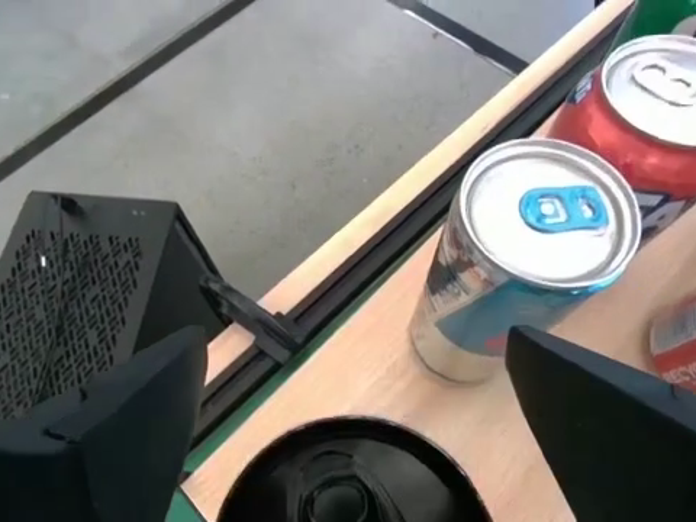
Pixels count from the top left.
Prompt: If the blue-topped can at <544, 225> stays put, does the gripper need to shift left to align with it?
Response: No.

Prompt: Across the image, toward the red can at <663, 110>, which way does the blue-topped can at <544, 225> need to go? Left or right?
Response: Right.

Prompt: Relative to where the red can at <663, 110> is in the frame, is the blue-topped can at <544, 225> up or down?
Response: Down.

